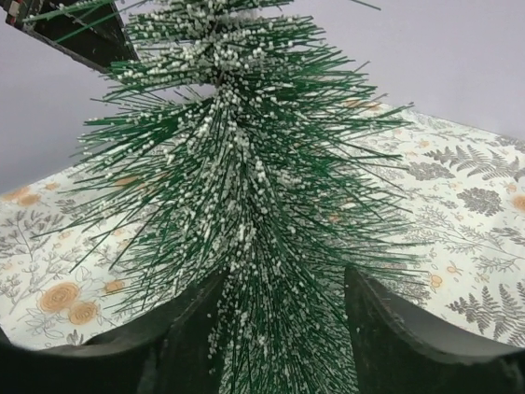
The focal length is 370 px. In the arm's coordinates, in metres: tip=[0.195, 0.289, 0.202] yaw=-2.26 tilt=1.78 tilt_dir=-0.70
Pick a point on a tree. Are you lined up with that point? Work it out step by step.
Tree: pixel (247, 177)
Where the gripper would land if lowered vertically: (285, 275)
Error right in the picture ≈ -0.012 m
Error up in the picture ≈ 0.012 m
Picture right, in the arm's axes = (cos(yaw), sin(yaw)) = (cos(-2.26), sin(-2.26)) = (-0.636, -0.772)
Picture up, in the arm's axes = (-sin(yaw), cos(yaw)) = (0.772, -0.636)
Move = error right * picture right + error up * picture up = -0.012 * (-0.636, -0.772) + 0.012 * (0.772, -0.636) = (0.017, 0.002) m
Target = tip + move = (0.195, 0.289) + (0.017, 0.002) = (0.212, 0.291) m
Length of the move = sqrt(0.017^2 + 0.002^2) = 0.017 m
Lined up (within 0.02 m)? 0.017 < 0.02, so yes
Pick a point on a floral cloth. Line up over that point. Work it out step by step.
Floral cloth: pixel (492, 196)
Where the gripper would land if lowered vertically: (285, 275)
Error right in the picture ≈ 0.264 m
Error up in the picture ≈ 0.310 m
Picture right, in the arm's axes = (cos(yaw), sin(yaw)) = (cos(-2.26), sin(-2.26)) = (-0.636, -0.772)
Picture up, in the arm's axes = (-sin(yaw), cos(yaw)) = (0.772, -0.636)
Move = error right * picture right + error up * picture up = 0.264 * (-0.636, -0.772) + 0.310 * (0.772, -0.636) = (0.071, -0.401) m
Target = tip + move = (0.195, 0.289) + (0.071, -0.401) = (0.266, -0.112) m
Length of the move = sqrt(0.071^2 + (-0.401)^2) = 0.407 m
Lined up before the move (within 0.02 m)? 0.407 >= 0.02, so no
